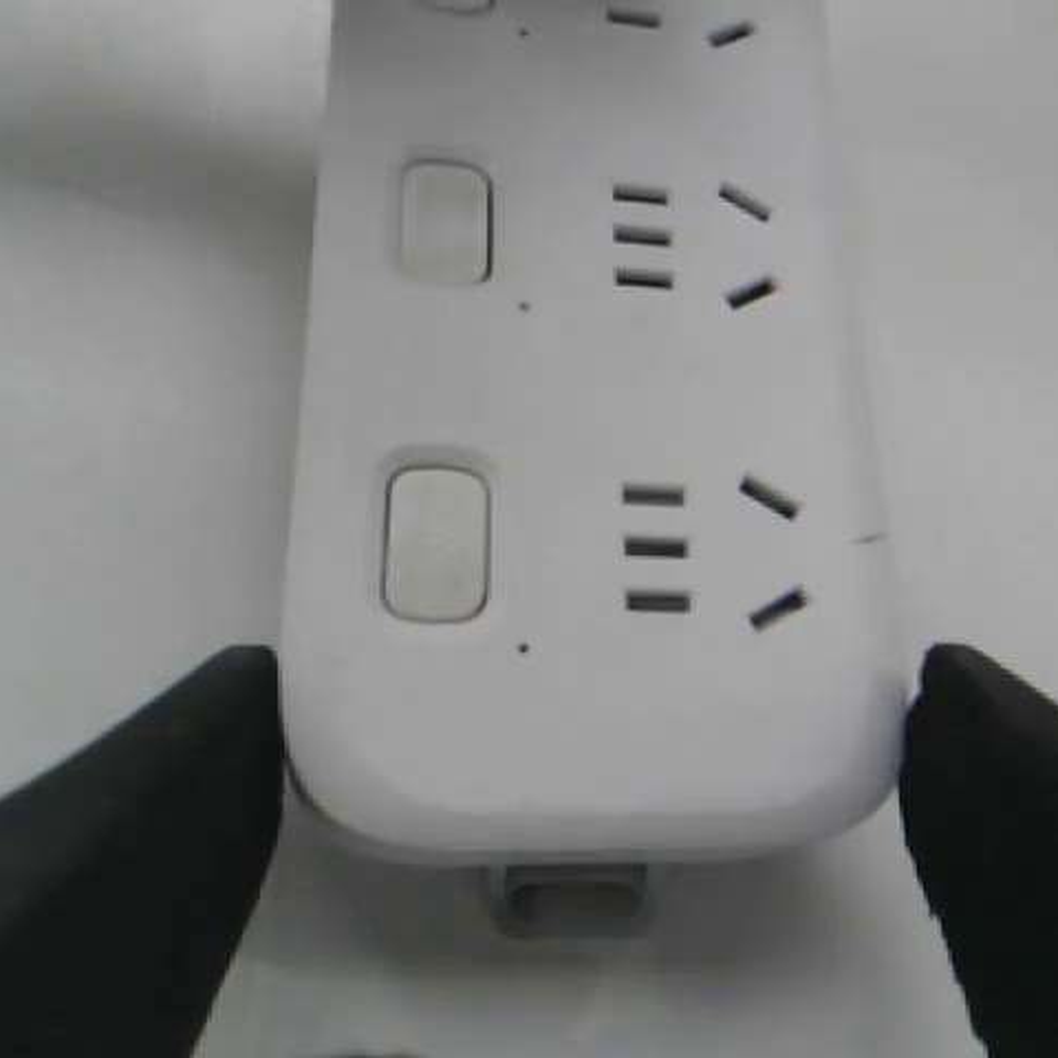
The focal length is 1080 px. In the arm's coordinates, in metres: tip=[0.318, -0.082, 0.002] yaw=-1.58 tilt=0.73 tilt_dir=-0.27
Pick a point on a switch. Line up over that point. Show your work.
Switch: at (435, 541)
Going straight down, the gripper lands at: (606, 769)
Offset right in the picture ≈ -0.021 m
Offset up in the picture ≈ 0.021 m
Picture right, in the arm's axes = (cos(yaw), sin(yaw)) = (cos(-1.58), sin(-1.58)) = (-0.009, -1.000)
Picture up, in the arm's axes = (-sin(yaw), cos(yaw)) = (1.000, -0.009)
Move = offset right × picture right + offset up × picture up = -0.021 × (-0.009, -1.000) + 0.021 × (1.000, -0.009) = (0.021, 0.021) m
Goal = tip + move = (0.318, -0.082) + (0.021, 0.021) = (0.339, -0.061) m
Length of the move = √(0.021² + 0.021²) = 0.030 m
Lined up before the move (within 0.02 m)? 0.030 ≥ 0.02, so no
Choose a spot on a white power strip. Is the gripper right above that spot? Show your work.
White power strip: at (591, 622)
Going straight down, the gripper lands at: (606, 769)
Offset right in the picture ≈ -0.006 m
Offset up in the picture ≈ 0.013 m
Picture right, in the arm's axes = (cos(yaw), sin(yaw)) = (cos(-1.58), sin(-1.58)) = (-0.009, -1.000)
Picture up, in the arm's axes = (-sin(yaw), cos(yaw)) = (1.000, -0.009)
Move = offset right × picture right + offset up × picture up = -0.006 × (-0.009, -1.000) + 0.013 × (1.000, -0.009) = (0.013, 0.006) m
Goal = tip + move = (0.318, -0.082) + (0.013, 0.006) = (0.331, -0.076) m
Length of the move = √(0.013² + 0.006²) = 0.014 m
Lined up (within 0.02 m)? 0.014 < 0.02, so yes
